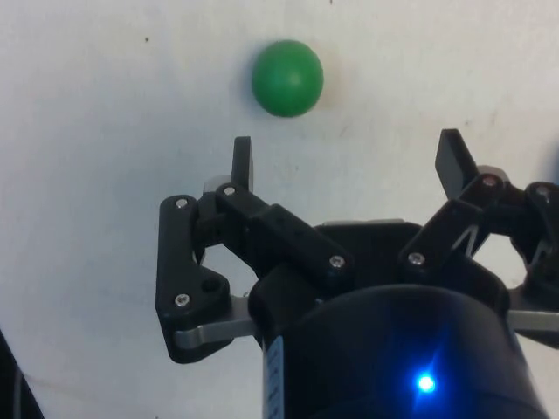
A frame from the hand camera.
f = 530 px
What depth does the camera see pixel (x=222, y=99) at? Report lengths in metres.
Around 0.349 metres.
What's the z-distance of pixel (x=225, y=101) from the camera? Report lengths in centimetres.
Around 35.0 centimetres.
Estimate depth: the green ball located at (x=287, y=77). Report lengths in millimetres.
Around 299 millimetres.
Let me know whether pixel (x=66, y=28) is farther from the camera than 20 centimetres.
Yes.
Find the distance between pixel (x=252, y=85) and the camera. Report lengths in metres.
Around 0.316 metres.
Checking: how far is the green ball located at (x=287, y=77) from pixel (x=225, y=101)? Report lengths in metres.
Around 0.065 metres.
